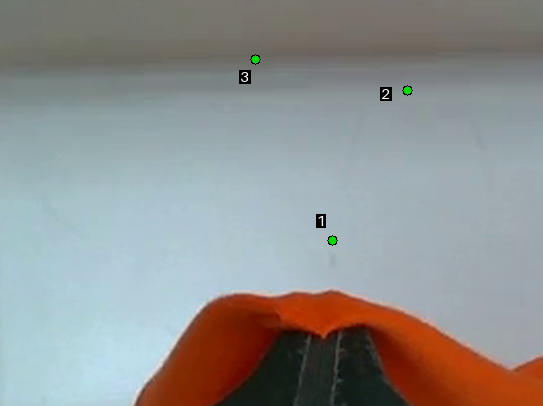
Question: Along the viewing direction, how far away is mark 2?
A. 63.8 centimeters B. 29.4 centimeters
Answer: A

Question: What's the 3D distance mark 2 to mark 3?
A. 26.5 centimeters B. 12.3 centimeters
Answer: B

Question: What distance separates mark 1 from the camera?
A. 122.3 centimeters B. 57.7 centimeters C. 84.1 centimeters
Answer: B

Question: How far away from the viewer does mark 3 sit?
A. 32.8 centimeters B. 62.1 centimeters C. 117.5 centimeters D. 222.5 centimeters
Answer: B

